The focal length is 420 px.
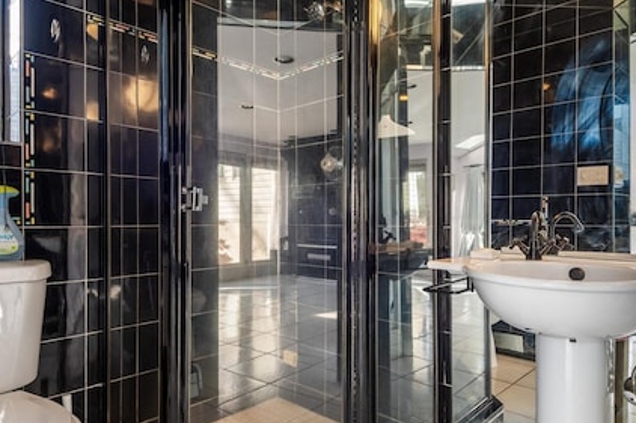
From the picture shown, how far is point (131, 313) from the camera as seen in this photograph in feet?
5.64

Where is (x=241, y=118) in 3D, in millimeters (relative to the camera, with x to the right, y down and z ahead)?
(-413, -499, 2289)

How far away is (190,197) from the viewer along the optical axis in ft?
5.06

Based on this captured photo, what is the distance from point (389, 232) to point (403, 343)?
0.48m

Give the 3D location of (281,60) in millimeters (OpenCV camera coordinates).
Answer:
(-215, -854, 2454)

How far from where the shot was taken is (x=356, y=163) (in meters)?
1.54

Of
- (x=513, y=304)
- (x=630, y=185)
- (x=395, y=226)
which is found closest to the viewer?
(x=513, y=304)

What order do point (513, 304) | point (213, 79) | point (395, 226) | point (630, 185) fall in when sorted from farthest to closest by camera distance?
point (213, 79) > point (395, 226) > point (630, 185) > point (513, 304)

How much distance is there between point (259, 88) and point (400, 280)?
135cm

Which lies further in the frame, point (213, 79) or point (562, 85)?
point (213, 79)

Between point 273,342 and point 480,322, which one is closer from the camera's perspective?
point 480,322

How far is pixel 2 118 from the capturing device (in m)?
1.54

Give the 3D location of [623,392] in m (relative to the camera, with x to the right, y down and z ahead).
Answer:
(0.95, 0.57, 1.33)

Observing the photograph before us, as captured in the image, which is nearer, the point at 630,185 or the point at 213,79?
the point at 630,185

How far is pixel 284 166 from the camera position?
8.02 ft

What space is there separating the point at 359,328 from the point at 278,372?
102 centimetres

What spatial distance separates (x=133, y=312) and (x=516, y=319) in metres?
1.43

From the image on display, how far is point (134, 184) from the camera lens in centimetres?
178

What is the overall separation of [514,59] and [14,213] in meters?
2.01

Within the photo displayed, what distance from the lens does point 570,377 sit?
1.15 m

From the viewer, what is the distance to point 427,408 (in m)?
1.79

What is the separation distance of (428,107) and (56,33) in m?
1.55

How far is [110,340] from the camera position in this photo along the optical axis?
176cm
